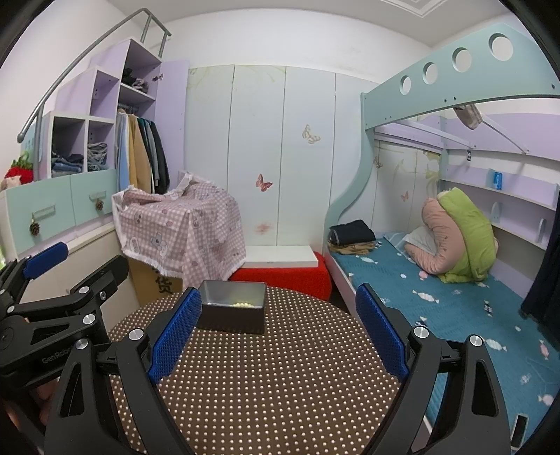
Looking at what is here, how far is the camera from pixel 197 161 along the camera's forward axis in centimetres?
152.7

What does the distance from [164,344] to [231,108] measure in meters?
1.699

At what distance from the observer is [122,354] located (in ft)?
0.179

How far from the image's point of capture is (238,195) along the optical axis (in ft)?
5.354

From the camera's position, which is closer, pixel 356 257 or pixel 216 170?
pixel 356 257

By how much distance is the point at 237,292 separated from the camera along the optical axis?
0.472 meters

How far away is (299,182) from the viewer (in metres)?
1.626

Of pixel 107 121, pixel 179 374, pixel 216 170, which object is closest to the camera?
pixel 179 374

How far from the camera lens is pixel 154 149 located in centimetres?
122.9

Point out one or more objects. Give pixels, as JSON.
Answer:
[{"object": "bracelet", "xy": [242, 305]}]

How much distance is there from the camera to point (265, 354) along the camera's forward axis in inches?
13.59

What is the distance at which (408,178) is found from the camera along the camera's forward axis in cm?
162.4

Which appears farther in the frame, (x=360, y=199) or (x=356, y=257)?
(x=360, y=199)

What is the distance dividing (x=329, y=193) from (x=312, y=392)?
155.0 centimetres

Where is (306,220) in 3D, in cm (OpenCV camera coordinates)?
(24.7, -9.5, 172.1)

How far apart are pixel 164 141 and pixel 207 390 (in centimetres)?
163.2

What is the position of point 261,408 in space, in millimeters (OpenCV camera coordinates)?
(-19, 252, 233)

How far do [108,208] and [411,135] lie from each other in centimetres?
226.1
